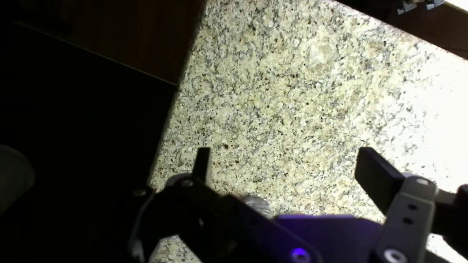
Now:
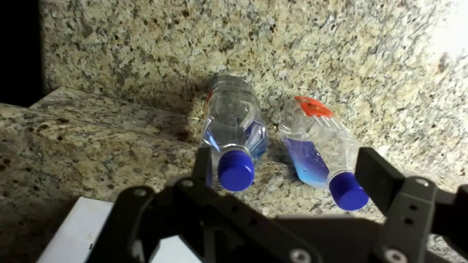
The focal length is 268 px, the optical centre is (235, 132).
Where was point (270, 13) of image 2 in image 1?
[285, 167]
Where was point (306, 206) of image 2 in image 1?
out of view
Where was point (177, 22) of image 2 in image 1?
[231, 165]
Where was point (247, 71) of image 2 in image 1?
[268, 194]
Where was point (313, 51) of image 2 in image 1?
[309, 189]
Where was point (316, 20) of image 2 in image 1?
[311, 174]
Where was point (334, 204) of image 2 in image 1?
out of view
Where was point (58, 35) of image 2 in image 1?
[164, 164]
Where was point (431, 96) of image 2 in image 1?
hidden
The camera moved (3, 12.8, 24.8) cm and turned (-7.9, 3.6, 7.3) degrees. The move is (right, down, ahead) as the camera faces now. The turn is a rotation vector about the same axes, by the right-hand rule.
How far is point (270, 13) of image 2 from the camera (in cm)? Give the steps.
In image 1: (285, 167)
Lens distortion: small
With the camera's turn undone = (285, 167) rotated by (7.9, -3.6, -7.3) degrees = (269, 124)
Disparity in y = 124 − 13 = 111 px
Pixels from centre = 124 − 132 = -8 px
Depth = (focal length × move down − pixels from centre × move ahead) / disparity = (268 × 12.8 − (-8) × 24.8) / 111 = (3430.4 − (-198.4)) / 111 = 3628.8 / 111 = 32.7 cm
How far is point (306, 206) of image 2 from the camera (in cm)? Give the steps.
In image 1: out of view, so can't triangulate
Depth ≈ 32.2 cm
